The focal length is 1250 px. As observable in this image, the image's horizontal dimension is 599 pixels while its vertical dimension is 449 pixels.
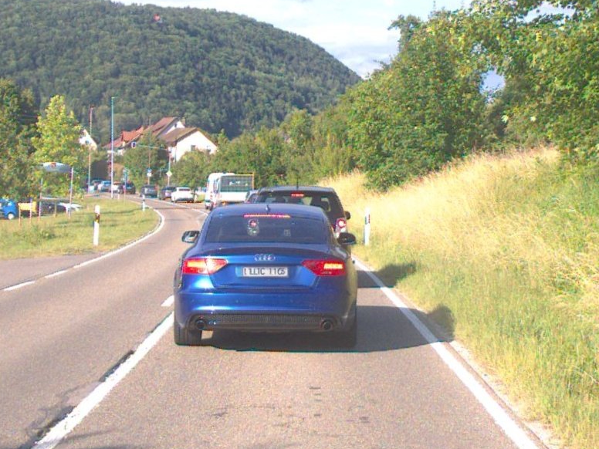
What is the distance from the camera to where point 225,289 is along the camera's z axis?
11509mm

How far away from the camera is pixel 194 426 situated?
8221mm

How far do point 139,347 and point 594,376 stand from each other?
4.64 metres

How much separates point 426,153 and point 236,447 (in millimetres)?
49427

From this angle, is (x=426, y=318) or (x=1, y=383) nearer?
(x=1, y=383)

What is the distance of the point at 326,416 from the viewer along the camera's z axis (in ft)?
28.6

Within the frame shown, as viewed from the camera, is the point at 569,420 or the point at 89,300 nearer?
the point at 569,420

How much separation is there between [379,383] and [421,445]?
8.09 ft

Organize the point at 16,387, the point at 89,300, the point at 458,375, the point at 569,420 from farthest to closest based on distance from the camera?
the point at 89,300
the point at 458,375
the point at 16,387
the point at 569,420

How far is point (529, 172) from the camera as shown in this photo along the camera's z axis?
40.0 m

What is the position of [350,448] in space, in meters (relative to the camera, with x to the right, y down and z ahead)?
(0.31, 1.28, 7.53)

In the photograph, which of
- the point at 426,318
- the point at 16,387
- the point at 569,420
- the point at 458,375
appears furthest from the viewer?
the point at 426,318

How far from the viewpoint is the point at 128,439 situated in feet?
25.5

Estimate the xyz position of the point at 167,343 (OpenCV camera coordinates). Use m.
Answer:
(-1.33, 1.15, 12.71)

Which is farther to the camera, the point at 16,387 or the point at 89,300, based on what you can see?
the point at 89,300

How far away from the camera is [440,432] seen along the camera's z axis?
8.13m

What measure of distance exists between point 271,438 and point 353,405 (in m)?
1.23

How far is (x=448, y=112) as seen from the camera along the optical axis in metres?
55.9

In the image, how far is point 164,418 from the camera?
27.9ft

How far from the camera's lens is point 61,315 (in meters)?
15.4

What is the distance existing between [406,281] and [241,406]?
12.2 m

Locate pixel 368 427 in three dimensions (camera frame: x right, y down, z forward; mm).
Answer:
(459, 1271, 8251)

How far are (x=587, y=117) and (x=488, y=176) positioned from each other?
1868 centimetres
